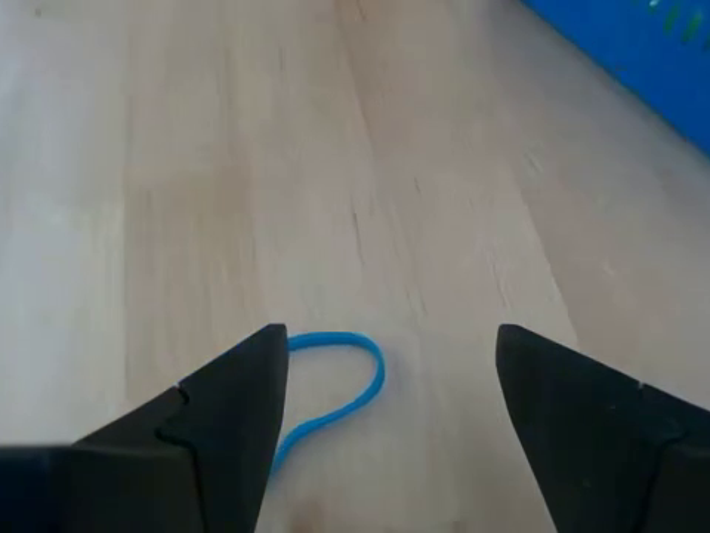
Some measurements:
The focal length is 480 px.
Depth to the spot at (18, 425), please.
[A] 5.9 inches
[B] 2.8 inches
[A] 5.9 inches
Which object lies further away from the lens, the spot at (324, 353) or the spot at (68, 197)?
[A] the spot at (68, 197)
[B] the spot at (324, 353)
[A] the spot at (68, 197)
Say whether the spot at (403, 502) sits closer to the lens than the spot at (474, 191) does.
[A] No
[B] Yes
[B] Yes
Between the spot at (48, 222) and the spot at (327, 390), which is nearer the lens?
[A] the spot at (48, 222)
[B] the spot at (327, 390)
[B] the spot at (327, 390)
